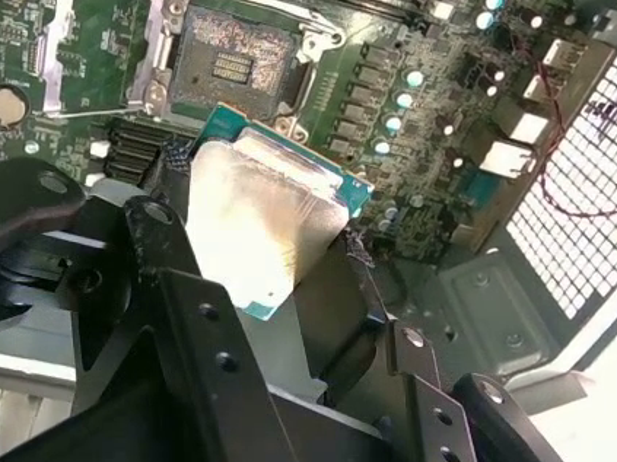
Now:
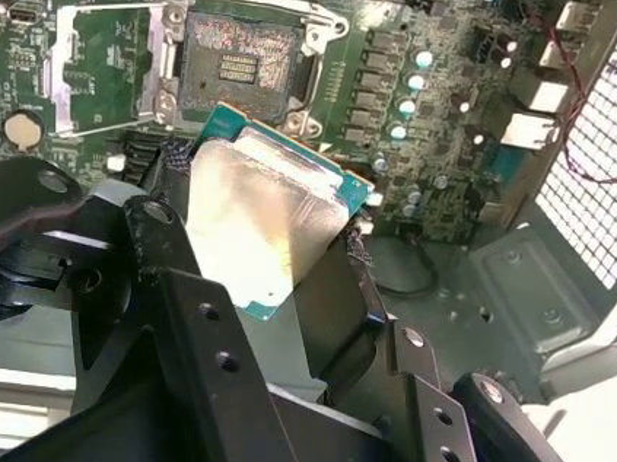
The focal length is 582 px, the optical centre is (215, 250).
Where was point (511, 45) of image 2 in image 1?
[498, 75]
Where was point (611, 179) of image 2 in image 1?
[582, 214]
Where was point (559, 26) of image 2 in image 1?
[545, 62]
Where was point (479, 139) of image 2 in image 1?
[458, 162]
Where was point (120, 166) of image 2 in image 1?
[103, 153]
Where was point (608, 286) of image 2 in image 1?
[570, 316]
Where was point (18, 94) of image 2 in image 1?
[5, 68]
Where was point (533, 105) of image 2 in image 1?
[513, 135]
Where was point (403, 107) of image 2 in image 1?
[389, 123]
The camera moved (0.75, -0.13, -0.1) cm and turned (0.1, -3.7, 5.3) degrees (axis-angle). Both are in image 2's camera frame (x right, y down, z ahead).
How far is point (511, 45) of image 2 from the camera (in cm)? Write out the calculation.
Match in image 1: (498, 75)
Lens distortion: small
With the camera's turn undone = (498, 75) rotated by (-0.1, 3.7, -5.3) degrees = (528, 42)
Parallax in x = 528 − 511 = 17 px
Pixels from centre = 528 − 215 = 313 px
Depth = (focal length × move right − pixels from centre × move ahead) / parallax = (582 × 0.75 − 313 × (-0.1)) / 17 = (436.5 − (-31.3)) / 17 = 467.8 / 17 = 27.5 cm
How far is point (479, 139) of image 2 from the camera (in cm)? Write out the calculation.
Match in image 1: (458, 162)
Lens distortion: small
With the camera's turn undone = (458, 162) rotated by (-0.1, 3.7, -5.3) degrees = (494, 136)
Parallax in x = 494 − 479 = 15 px
Pixels from centre = 494 − 215 = 279 px
Depth = (focal length × move right − pixels from centre × move ahead) / parallax = (582 × 0.75 − 279 × (-0.1)) / 15 = (436.5 − (-27.9)) / 15 = 464.4 / 15 = 31.0 cm
